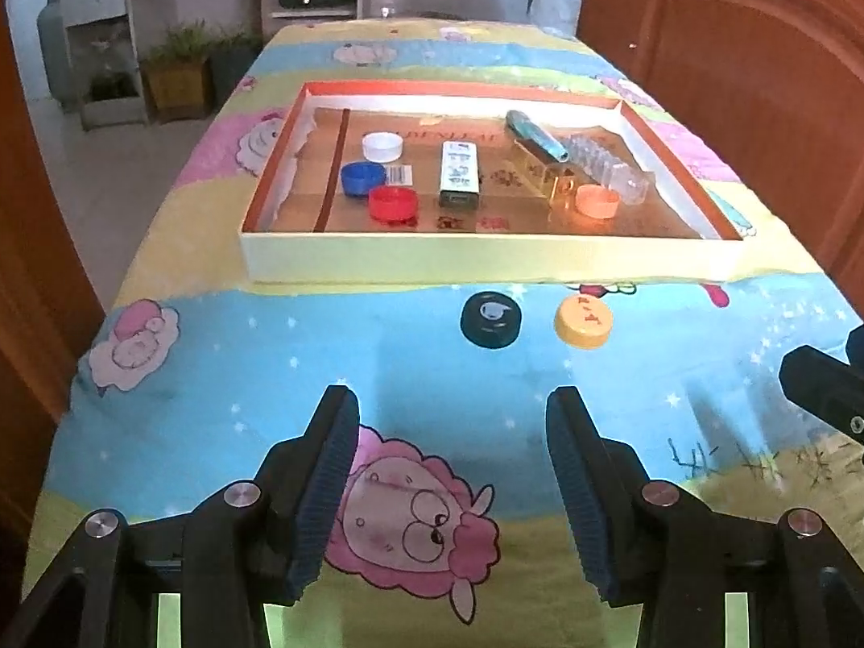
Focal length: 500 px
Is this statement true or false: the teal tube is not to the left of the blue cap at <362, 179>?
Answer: true
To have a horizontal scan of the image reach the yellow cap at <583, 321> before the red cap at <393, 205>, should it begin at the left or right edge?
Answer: right
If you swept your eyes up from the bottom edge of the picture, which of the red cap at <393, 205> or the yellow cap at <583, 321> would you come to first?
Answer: the yellow cap
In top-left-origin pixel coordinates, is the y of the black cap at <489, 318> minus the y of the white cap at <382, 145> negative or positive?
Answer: positive
